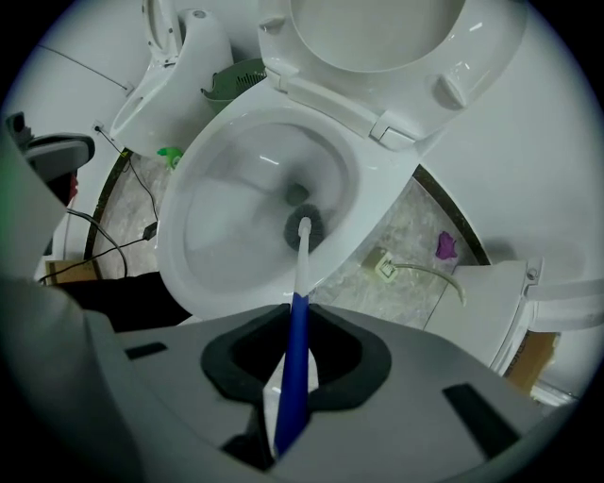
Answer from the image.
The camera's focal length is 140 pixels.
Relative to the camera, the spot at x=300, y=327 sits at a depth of 0.100 m.
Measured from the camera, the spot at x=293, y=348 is 0.087 m away.
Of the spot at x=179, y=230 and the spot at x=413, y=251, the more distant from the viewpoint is the spot at x=413, y=251.
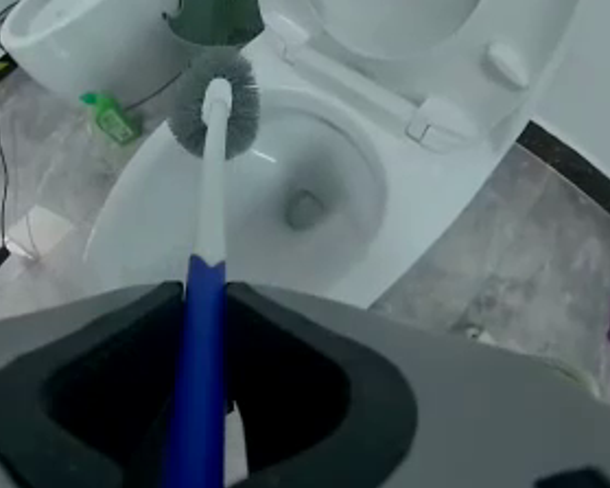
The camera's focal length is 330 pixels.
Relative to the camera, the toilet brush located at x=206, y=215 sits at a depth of 0.133 m.
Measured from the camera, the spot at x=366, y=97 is 0.382 m away.
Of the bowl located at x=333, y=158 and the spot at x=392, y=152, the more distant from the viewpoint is the bowl located at x=333, y=158.
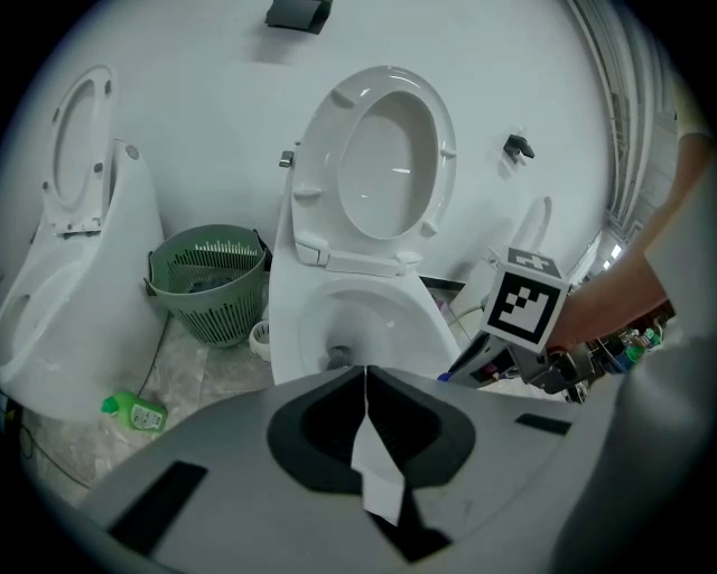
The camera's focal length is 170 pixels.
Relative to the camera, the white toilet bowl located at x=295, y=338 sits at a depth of 0.220 m.
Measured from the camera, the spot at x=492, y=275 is 0.857 m away.
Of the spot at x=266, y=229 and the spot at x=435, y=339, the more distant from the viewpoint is the spot at x=266, y=229.
